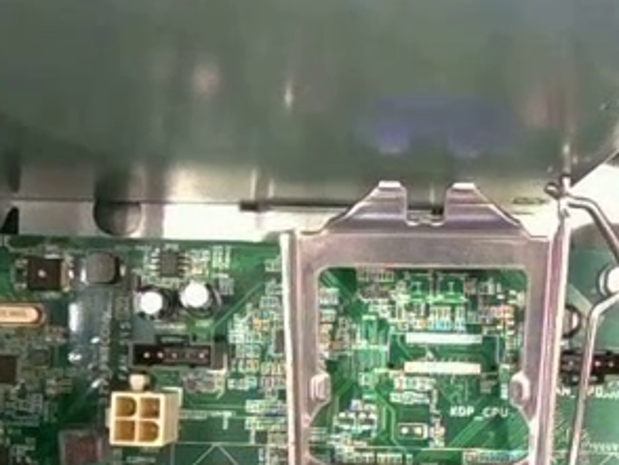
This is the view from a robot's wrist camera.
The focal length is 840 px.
Seen from the camera, pixel (x=415, y=371) lies at a depth of 16.2 centimeters.
The distance from the camera to pixel (x=47, y=264) is 16.9 centimeters.
Along the camera's viewing axis, pixel (x=186, y=280) is 16.6 centimeters out.
